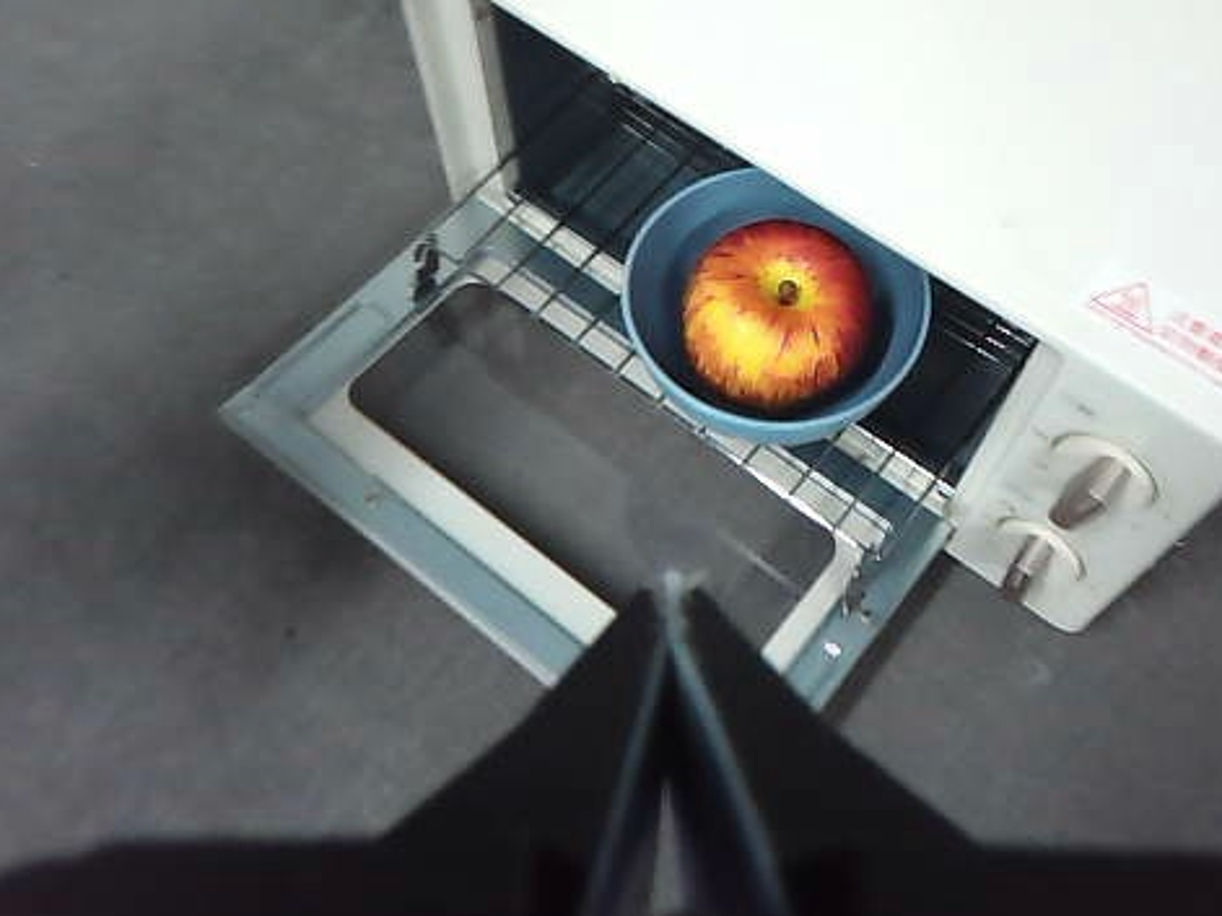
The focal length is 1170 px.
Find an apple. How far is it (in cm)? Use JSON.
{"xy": [777, 302], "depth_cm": 43.9}
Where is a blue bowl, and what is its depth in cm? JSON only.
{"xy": [738, 198], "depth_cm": 48.1}
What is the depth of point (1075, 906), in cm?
5.4
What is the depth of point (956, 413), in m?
0.517
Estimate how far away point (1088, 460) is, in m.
0.393
